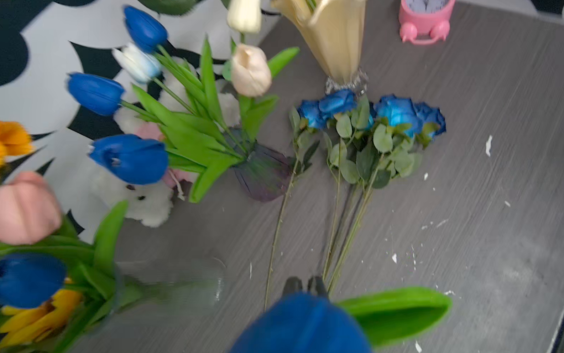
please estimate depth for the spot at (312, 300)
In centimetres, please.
8.1 cm
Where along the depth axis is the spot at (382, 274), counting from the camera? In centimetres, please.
36.6 cm
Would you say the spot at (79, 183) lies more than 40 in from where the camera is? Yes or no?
No
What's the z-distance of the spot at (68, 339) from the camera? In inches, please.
8.6 in
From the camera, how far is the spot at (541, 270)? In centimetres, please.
30.3 cm
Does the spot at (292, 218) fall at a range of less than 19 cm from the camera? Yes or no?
No
